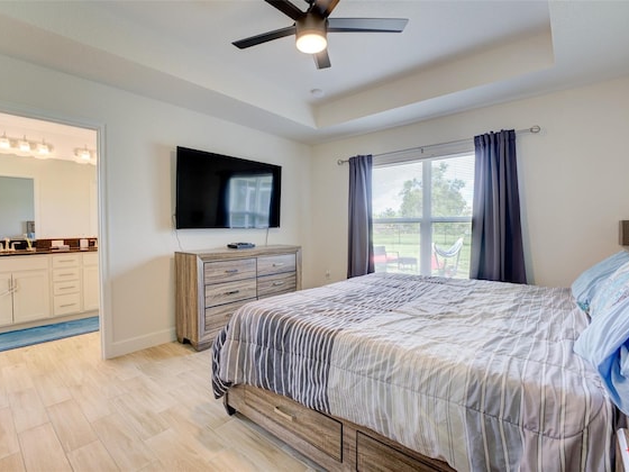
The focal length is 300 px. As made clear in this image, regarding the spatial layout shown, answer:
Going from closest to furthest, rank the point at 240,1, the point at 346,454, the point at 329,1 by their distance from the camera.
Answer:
1. the point at 346,454
2. the point at 329,1
3. the point at 240,1

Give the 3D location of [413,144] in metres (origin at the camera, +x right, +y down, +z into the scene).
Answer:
(1.22, -1.12, 3.71)

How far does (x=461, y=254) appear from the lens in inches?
136

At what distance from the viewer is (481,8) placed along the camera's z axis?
7.06ft

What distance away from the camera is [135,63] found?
2339mm

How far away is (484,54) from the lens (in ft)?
8.82

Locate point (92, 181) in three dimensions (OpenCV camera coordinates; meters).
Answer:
(-3.30, -0.81, 4.48)

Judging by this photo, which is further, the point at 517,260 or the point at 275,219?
the point at 275,219

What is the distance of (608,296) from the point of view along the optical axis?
131 cm

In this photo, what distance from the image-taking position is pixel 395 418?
3.76 feet

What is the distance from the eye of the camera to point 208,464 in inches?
59.6

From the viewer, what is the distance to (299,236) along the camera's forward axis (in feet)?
15.4

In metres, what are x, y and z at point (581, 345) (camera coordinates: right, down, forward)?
(0.92, 0.38, 1.05)

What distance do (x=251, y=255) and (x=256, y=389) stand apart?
1.78 meters

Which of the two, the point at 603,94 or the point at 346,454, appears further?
the point at 603,94

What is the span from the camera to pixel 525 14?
220 centimetres

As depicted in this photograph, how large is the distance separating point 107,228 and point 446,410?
2.96 m

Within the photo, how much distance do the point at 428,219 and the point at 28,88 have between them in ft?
13.0

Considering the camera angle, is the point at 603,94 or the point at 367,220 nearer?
the point at 603,94

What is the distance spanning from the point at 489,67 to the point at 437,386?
2.80m

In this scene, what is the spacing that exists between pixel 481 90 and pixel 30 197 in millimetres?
5531

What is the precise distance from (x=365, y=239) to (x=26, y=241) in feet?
14.7

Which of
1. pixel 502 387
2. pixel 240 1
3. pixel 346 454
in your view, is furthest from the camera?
pixel 240 1
